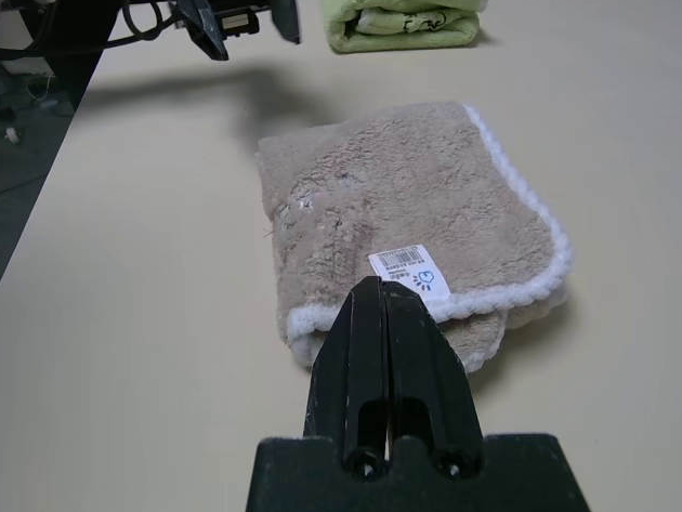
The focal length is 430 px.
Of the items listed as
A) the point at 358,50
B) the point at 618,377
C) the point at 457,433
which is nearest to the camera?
the point at 457,433

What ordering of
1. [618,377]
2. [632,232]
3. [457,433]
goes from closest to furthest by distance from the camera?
1. [457,433]
2. [618,377]
3. [632,232]

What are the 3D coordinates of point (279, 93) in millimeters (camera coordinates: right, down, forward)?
(-60, -159, 412)

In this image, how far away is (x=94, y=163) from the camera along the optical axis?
33.0 centimetres

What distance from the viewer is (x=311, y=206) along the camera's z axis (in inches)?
8.47

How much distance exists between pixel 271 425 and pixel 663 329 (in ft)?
0.647

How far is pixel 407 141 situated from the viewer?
0.247 m

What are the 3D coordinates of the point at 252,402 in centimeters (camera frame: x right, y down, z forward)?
(-4.0, 6.6, 19.0)

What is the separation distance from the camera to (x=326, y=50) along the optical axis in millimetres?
486

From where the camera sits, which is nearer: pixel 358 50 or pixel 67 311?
pixel 67 311

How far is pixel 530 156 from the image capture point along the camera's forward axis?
32.4cm

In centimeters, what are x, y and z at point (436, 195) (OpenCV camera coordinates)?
(5.0, -3.2, 22.2)

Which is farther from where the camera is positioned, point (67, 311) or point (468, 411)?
point (67, 311)

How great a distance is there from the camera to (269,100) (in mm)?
401

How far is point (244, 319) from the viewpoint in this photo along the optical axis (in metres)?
0.222

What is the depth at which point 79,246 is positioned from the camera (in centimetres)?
26.4

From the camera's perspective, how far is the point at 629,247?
25.4cm

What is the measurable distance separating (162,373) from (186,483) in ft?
0.177

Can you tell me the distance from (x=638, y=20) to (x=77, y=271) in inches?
27.44

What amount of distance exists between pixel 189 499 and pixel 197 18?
0.975 ft

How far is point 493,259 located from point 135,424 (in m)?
0.174

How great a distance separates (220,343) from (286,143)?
0.130 m

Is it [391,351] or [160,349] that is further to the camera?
[160,349]
